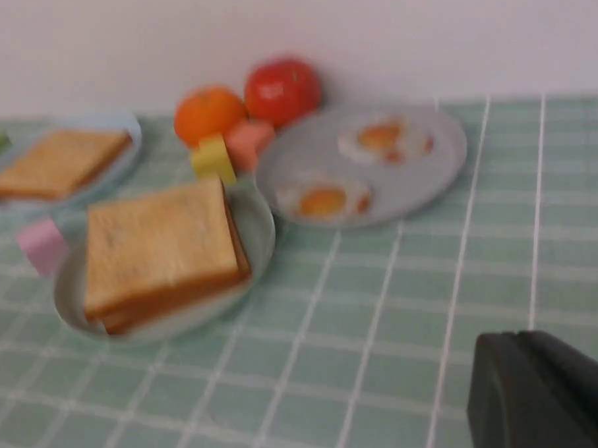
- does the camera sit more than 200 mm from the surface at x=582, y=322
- yes
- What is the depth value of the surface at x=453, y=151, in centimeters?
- 52.1 cm
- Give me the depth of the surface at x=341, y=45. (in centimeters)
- 59.3 cm
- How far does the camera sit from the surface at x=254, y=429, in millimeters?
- 360 mm
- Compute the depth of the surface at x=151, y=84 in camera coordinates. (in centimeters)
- 69.9 cm
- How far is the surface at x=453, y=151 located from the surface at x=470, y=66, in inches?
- 4.0 in
